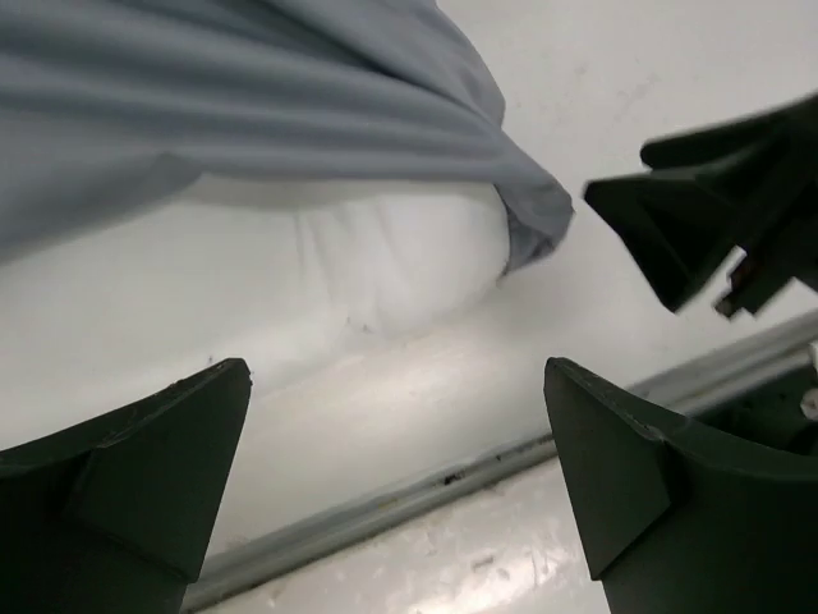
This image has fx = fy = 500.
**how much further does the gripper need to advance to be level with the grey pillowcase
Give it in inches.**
I'd say 7.2 inches.

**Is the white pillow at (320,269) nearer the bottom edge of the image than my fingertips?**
No.

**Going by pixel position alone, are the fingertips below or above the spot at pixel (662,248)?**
The fingertips appear below the spot at pixel (662,248) in the frame.

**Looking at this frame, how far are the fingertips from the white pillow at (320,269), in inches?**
About 7.5 inches.

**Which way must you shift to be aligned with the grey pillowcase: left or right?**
Hmm, left.

